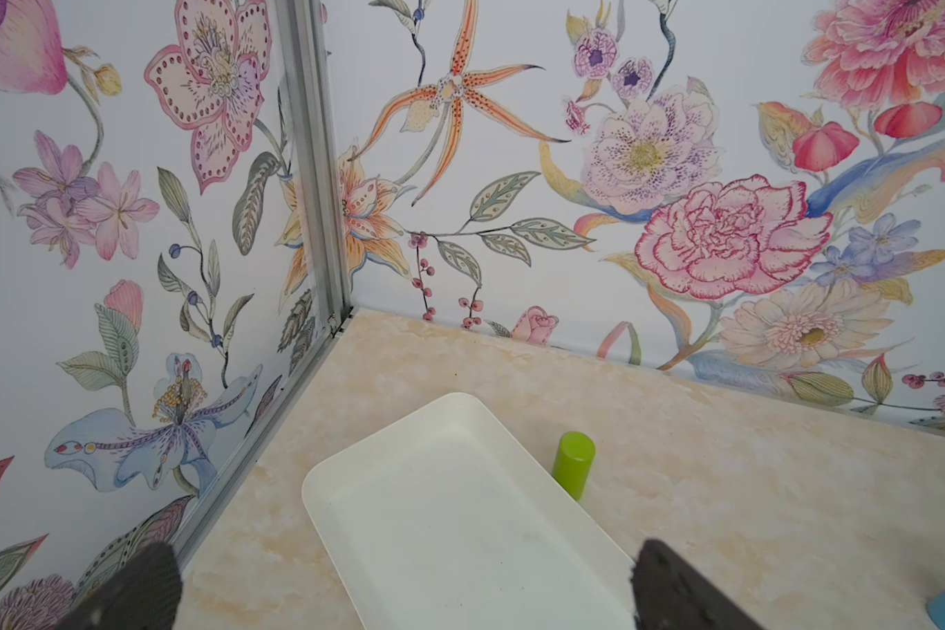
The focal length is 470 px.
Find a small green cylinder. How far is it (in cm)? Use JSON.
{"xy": [577, 449], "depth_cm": 39.6}
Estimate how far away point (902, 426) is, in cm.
51.0
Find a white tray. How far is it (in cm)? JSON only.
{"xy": [485, 579], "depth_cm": 37.2}
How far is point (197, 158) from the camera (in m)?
0.398
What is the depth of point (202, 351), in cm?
45.0
